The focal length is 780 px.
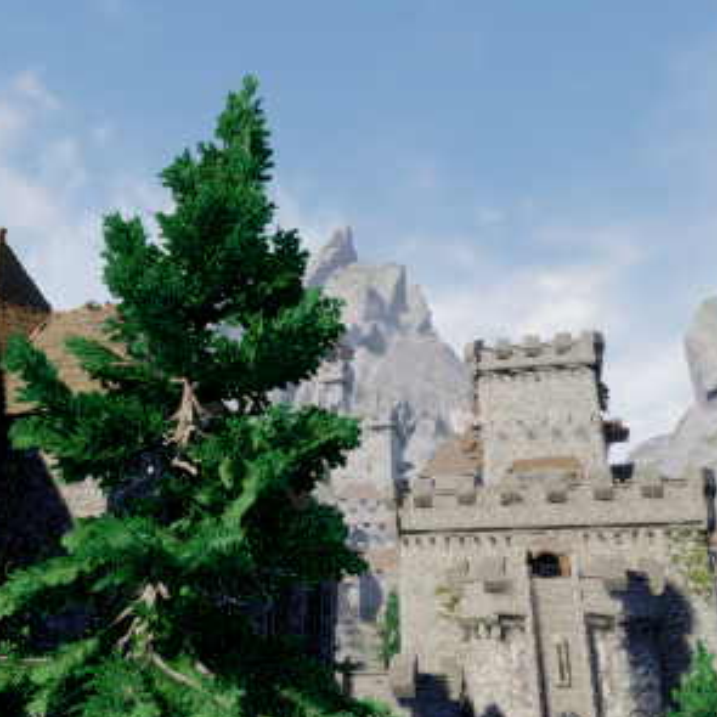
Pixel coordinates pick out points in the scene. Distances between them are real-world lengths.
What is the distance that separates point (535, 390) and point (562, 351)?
410 cm

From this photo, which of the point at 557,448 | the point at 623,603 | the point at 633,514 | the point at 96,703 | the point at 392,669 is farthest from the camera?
the point at 557,448

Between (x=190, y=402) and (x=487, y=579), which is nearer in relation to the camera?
(x=190, y=402)

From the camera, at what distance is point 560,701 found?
152ft

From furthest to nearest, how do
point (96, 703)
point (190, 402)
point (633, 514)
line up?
point (633, 514)
point (190, 402)
point (96, 703)

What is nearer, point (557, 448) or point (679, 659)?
point (679, 659)

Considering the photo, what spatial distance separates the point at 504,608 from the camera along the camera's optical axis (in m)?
48.5

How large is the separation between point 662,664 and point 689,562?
21.1 ft

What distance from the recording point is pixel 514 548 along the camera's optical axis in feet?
176

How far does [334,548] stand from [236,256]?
3.33 m

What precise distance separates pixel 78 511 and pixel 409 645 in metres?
43.3

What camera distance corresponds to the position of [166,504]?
25.9 ft

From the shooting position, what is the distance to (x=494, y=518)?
5419cm

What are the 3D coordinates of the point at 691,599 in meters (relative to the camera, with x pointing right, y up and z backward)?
(20.45, -14.80, -49.99)

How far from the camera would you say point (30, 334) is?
1646 cm

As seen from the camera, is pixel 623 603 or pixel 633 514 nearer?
pixel 623 603

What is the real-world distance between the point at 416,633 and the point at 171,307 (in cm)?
4948

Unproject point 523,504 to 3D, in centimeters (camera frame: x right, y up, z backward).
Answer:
(1112, -986, -5412)

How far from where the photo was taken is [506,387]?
228ft

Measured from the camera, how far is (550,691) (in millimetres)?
46649

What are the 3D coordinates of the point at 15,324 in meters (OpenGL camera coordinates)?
(-7.46, 0.74, -16.48)

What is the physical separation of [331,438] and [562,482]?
49.0 meters

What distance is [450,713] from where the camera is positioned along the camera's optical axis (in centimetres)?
4514
